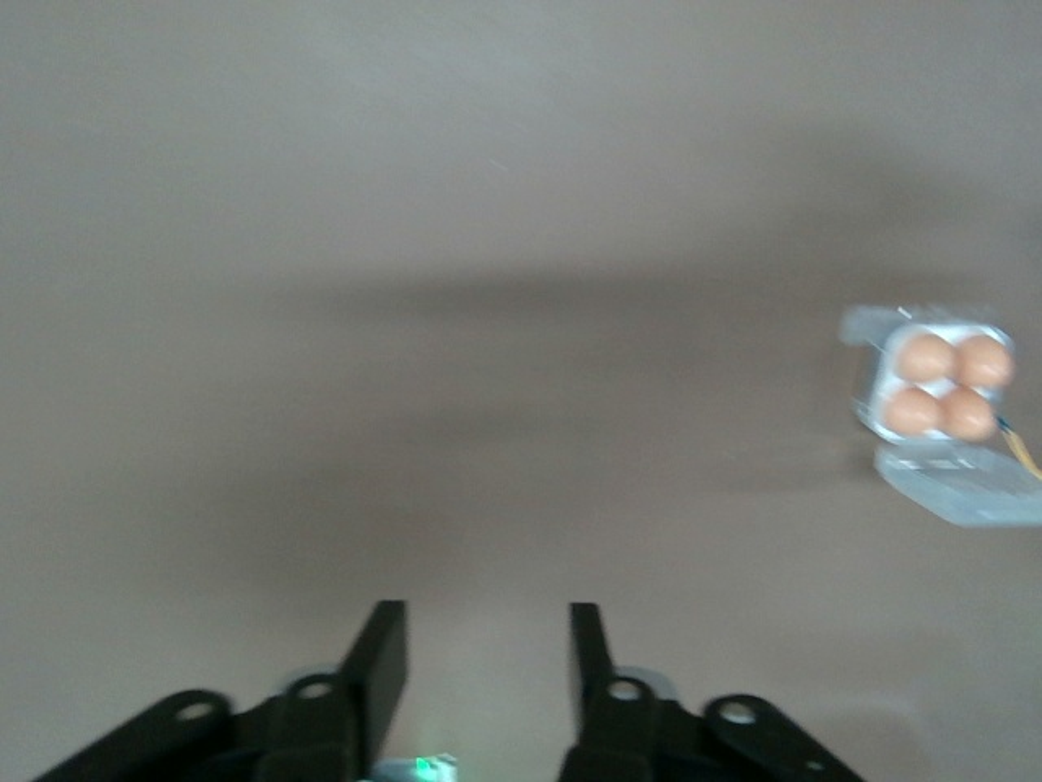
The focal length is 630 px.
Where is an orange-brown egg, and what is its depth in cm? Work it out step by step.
Pixel: (985, 362)
Endpoints: (985, 334), (985, 385)
Apparent span = 385 - 334 = 51 px
Real span ≈ 4.1 cm
Depth = focal length · real span / apparent span = 630 · 4.1 / 51 = 50.6 cm
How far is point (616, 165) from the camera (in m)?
0.458
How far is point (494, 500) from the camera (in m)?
0.546
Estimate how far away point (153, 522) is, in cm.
52.2
